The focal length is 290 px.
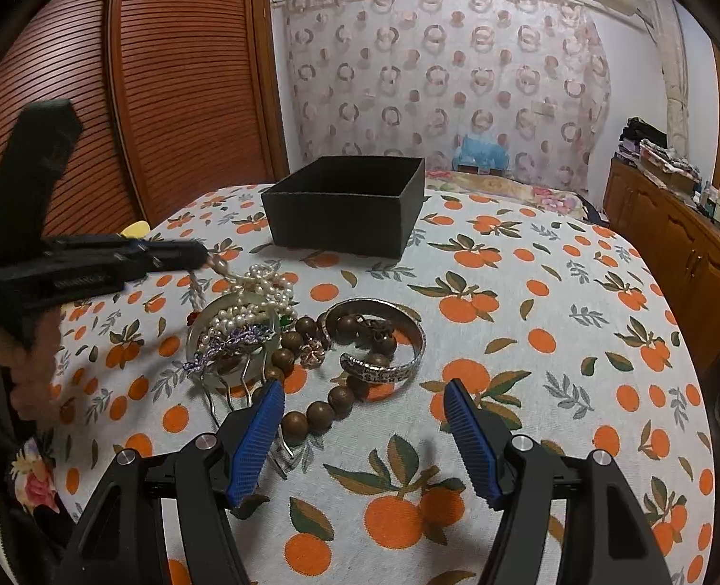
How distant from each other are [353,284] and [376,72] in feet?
6.873

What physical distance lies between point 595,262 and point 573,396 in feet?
0.581

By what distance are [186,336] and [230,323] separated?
5.6cm

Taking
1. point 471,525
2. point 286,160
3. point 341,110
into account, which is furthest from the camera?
point 286,160

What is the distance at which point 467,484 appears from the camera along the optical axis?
0.108 meters

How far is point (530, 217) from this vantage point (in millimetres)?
299

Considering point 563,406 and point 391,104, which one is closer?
point 563,406

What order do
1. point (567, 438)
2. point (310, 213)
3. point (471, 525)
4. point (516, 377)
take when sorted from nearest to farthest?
1. point (471, 525)
2. point (567, 438)
3. point (516, 377)
4. point (310, 213)

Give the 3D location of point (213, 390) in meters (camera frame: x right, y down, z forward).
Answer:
(-0.092, 0.060, 0.160)

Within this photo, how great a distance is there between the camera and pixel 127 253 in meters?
0.116

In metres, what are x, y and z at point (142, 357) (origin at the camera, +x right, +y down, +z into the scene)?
(-0.174, 0.049, 0.183)

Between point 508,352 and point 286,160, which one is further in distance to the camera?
point 286,160

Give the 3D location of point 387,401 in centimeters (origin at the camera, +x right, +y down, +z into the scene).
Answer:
(1.5, 5.8, 14.9)

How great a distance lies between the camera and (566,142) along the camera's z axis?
1.420m

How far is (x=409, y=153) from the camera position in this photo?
1958mm

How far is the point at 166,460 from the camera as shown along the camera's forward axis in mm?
64

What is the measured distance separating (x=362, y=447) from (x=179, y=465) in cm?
9.2

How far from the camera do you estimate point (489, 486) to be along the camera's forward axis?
0.199 ft

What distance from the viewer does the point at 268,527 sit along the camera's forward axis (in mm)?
98

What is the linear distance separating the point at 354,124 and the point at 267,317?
7.099 ft

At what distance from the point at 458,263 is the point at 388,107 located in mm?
2019

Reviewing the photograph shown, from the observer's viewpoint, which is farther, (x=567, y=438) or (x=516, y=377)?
(x=516, y=377)

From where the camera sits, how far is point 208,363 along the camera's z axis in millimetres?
159
